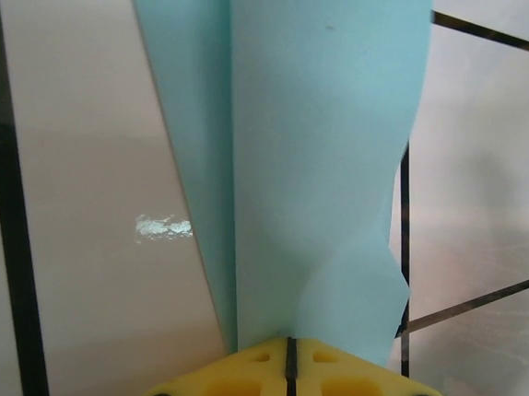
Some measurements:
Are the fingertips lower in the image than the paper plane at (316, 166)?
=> Yes.
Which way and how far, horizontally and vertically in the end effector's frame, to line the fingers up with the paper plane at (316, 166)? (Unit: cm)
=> 0.6 cm right / 4.4 cm up.
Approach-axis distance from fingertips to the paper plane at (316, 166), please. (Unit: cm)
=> 2.2 cm forward.
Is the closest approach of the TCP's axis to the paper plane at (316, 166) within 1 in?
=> No.
